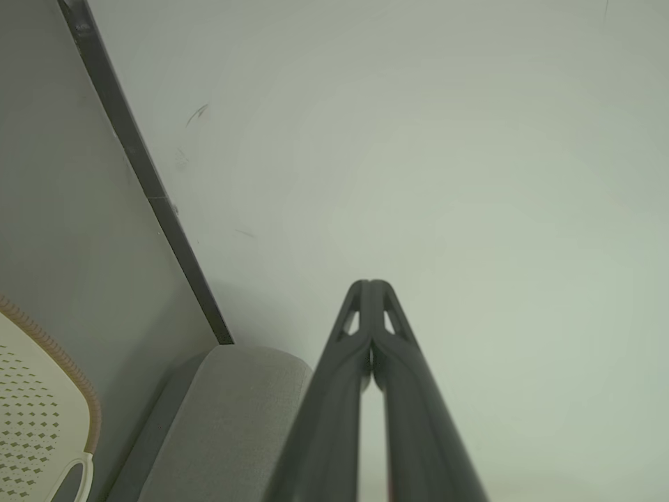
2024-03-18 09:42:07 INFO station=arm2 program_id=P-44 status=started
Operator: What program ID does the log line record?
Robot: P-44
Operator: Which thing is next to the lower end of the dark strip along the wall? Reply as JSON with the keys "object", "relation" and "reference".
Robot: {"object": "grey padded furniture", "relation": "next to", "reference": "dark strip"}
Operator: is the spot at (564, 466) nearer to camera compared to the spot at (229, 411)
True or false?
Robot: false
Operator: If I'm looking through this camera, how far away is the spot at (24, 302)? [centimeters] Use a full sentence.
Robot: The estimated depth of the spot at (24, 302) from the camera is 54.6 centimeters.
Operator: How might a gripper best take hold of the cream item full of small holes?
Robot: Pinch it gently by its rim or the handle opening.
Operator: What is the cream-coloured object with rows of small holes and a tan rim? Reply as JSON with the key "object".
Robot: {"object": "basket"}
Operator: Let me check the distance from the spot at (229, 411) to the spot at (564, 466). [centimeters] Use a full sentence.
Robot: The direct distance between the spot at (229, 411) and the spot at (564, 466) works out to 132.8 centimeters.
